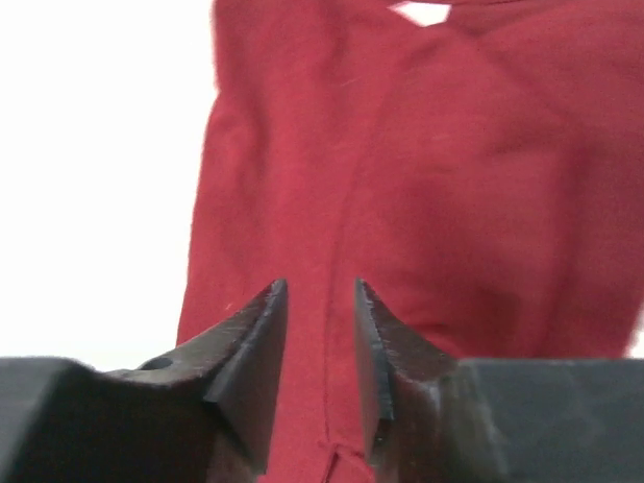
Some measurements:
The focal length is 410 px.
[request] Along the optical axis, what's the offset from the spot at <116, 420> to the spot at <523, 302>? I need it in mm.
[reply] Approximately 147 mm
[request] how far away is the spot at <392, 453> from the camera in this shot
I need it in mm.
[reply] Approximately 61 mm
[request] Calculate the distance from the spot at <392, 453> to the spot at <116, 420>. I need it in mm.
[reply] Approximately 39 mm
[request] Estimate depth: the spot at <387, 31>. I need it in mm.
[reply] Approximately 199 mm
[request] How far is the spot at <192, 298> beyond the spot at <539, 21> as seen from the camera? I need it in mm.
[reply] Approximately 86 mm
